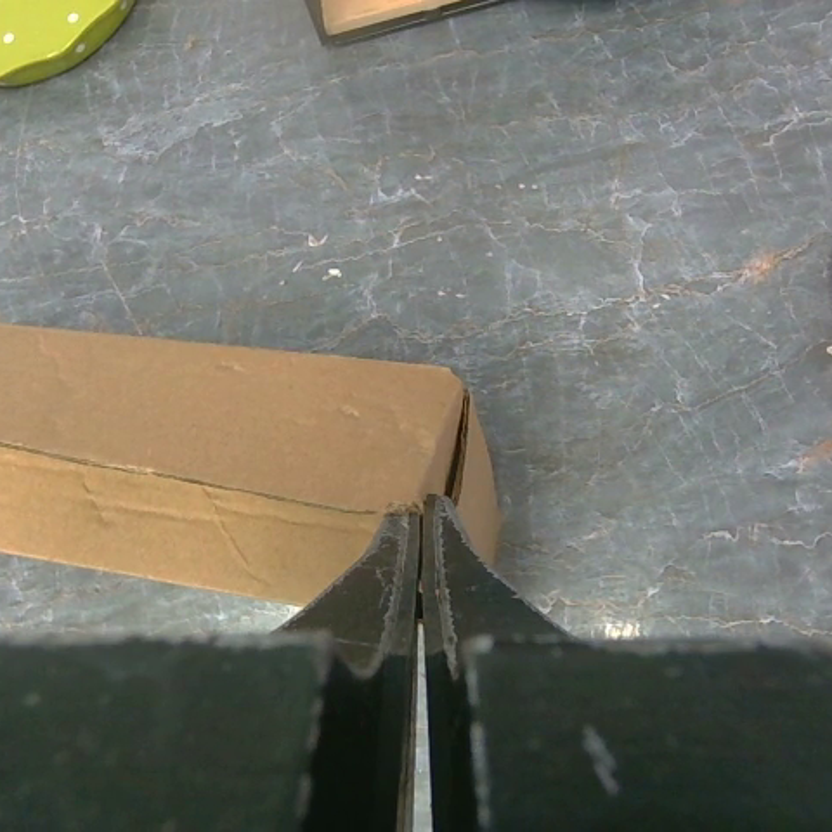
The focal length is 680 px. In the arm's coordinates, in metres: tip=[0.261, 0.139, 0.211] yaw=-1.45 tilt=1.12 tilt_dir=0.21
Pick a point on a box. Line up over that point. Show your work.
Box: at (229, 468)
Spot straight below the gripper: (499, 555)
Error right in the image ≈ -0.050 m
Error up in the image ≈ 0.013 m
Image right, in the arm's axes = (cos(yaw), sin(yaw)) = (cos(-1.45), sin(-1.45)) = (0.121, -0.993)
Image up, in the arm's axes = (-sin(yaw), cos(yaw)) = (0.993, 0.121)
Move = error right * image right + error up * image up = -0.050 * (0.121, -0.993) + 0.013 * (0.993, 0.121) = (0.007, 0.051) m
Target = tip + move = (0.261, 0.139) + (0.007, 0.051) = (0.268, 0.190) m
Distance to move = sqrt(0.007^2 + 0.051^2) = 0.051 m
Lined up before the move (within 0.02 m)? 0.051 >= 0.02, so no
